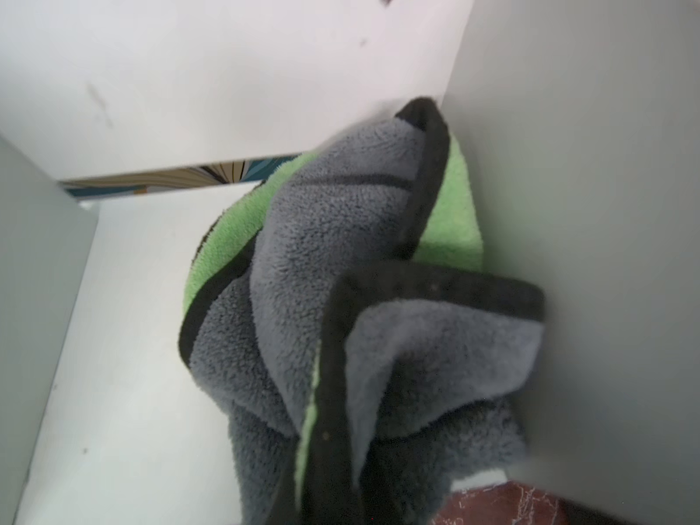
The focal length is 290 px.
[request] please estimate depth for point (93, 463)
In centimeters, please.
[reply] 10.8
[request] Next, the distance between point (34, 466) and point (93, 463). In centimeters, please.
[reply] 2.2
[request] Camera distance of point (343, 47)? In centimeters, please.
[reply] 10.0
